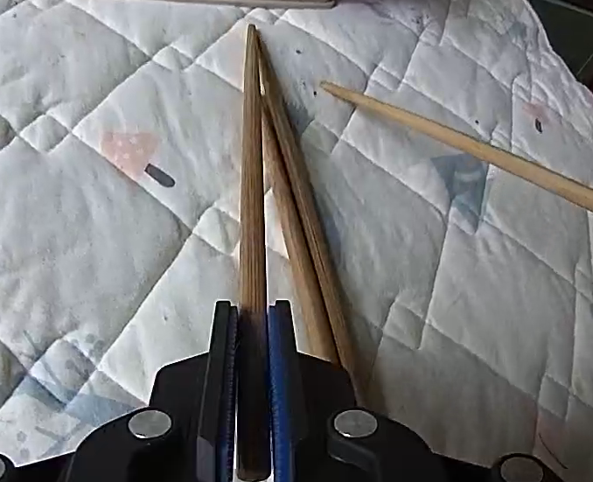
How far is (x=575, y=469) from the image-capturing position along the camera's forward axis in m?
0.192

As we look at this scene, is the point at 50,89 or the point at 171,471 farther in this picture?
the point at 50,89

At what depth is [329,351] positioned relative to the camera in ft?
0.579

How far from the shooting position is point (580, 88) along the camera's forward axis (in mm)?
389

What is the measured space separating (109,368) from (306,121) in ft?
0.486

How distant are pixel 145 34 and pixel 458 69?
20.1cm

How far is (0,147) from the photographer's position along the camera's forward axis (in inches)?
7.11

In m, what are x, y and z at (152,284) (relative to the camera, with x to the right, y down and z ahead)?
(-0.048, 0.015, 0.176)

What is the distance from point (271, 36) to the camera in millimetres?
277

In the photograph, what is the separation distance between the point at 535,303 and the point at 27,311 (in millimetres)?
213

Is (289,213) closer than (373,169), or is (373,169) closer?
(289,213)

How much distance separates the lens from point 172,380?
9.5 cm

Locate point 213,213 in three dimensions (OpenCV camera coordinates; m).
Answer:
(-0.031, -0.010, 0.201)

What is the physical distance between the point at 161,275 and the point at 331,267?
0.062 m

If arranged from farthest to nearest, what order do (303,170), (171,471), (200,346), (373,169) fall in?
1. (373,169)
2. (303,170)
3. (200,346)
4. (171,471)

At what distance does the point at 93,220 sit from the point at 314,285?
0.081m

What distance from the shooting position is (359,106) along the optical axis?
268 millimetres

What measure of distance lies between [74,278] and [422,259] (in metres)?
0.140

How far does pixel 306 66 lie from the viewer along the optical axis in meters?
0.273

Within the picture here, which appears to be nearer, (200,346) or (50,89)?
(200,346)

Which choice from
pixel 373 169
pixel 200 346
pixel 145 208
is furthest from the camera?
pixel 373 169

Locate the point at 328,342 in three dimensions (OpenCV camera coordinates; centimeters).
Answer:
(1.1, 3.4, 17.8)

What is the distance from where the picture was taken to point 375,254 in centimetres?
21.8
